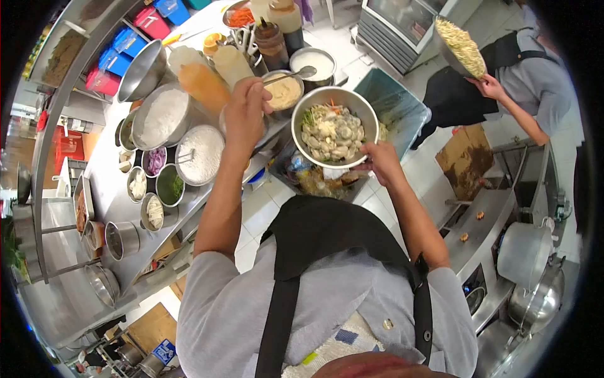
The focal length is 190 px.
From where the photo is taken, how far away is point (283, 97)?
45.8cm

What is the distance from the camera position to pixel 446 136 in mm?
1218

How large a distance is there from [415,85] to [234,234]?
5.851ft

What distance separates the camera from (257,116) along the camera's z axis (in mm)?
281

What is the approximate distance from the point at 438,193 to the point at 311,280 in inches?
58.58

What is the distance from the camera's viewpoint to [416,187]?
1225 mm

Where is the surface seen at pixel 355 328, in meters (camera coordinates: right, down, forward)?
(0.055, 0.123, 0.134)

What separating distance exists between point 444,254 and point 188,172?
61.5cm

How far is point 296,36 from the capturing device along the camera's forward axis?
1.268 feet

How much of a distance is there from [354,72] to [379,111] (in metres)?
0.559

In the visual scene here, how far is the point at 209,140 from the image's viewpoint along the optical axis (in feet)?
1.468

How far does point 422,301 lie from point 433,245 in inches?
6.65

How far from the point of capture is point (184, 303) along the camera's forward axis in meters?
0.208

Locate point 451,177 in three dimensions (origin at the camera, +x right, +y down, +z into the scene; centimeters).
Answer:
(129.1, -10.5, 120.0)

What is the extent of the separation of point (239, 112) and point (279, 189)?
3.606ft

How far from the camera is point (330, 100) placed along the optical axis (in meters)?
0.441

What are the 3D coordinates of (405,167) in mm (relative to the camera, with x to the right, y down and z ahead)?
(813, -169, 1232)

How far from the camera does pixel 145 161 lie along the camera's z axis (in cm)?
48.8
